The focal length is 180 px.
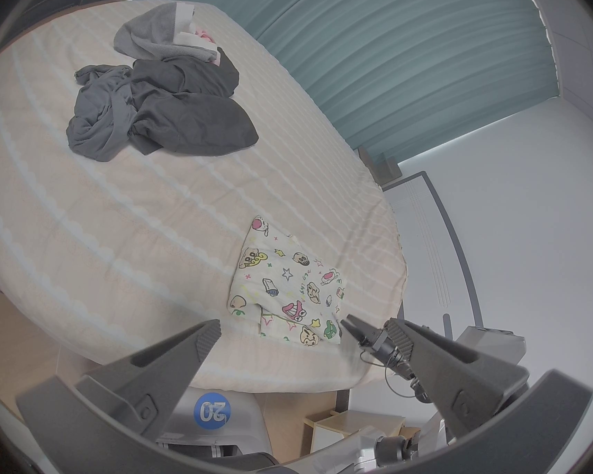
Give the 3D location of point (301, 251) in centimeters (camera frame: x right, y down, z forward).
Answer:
(1.1, 3.2, 40.1)

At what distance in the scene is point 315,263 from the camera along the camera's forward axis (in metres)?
0.409

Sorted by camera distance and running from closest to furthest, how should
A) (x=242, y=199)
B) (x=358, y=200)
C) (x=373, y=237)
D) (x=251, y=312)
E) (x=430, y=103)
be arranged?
(x=251, y=312) < (x=242, y=199) < (x=373, y=237) < (x=358, y=200) < (x=430, y=103)

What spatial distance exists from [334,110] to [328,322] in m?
1.631

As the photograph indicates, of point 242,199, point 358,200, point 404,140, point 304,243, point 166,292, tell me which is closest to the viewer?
point 166,292

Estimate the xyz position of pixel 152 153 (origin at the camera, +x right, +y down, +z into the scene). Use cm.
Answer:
(-24.9, -14.1, 24.0)

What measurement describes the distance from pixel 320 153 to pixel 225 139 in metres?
0.535

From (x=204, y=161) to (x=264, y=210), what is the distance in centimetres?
16.5

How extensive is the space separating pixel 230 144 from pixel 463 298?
1215 millimetres

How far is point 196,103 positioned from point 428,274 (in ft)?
4.156

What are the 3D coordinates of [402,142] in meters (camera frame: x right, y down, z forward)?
(1.020, -0.917, 1.448)

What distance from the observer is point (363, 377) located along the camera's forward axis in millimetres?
493

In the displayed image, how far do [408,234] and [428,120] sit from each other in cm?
111.3

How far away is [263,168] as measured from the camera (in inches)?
17.42

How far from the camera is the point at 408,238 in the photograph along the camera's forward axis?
44.20 inches

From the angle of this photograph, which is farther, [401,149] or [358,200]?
[401,149]

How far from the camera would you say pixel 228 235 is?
0.316 m

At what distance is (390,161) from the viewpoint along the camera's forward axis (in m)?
1.576

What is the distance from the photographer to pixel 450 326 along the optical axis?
26.75 inches

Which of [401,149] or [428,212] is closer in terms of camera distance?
[428,212]

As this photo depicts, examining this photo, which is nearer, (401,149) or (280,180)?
(280,180)

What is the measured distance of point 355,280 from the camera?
617mm

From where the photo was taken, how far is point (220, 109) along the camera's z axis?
314 mm
